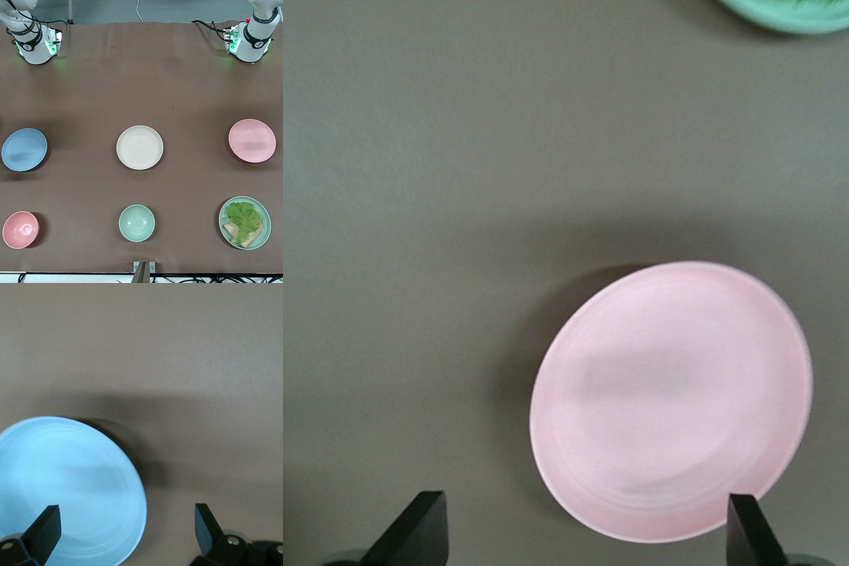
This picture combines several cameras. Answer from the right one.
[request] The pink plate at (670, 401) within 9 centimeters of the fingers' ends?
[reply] no
